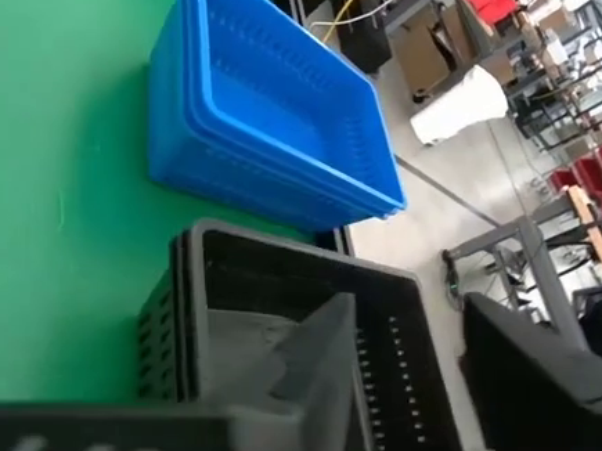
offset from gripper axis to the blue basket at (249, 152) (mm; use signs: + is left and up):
[63, 19]
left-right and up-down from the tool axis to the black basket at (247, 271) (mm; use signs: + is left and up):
[64, -33]
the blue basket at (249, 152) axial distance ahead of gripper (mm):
110
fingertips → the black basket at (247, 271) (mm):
117
